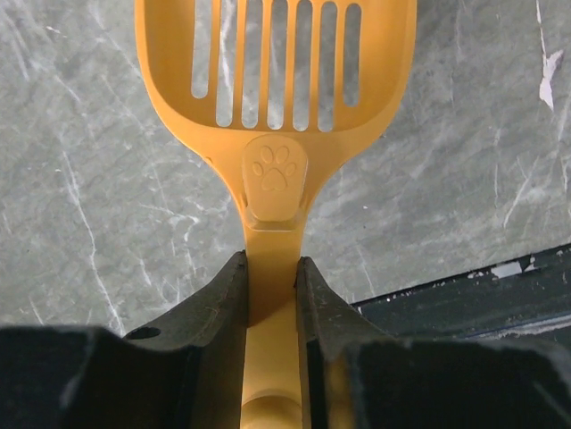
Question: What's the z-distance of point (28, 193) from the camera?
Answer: 29.5 cm

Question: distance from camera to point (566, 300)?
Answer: 28.9 cm

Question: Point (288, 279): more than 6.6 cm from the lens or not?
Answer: Yes

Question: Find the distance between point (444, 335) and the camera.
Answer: 31.9 cm

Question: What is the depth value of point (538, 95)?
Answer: 22.1 cm

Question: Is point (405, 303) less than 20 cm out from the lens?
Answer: No

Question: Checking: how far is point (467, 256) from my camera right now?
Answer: 28.1 cm

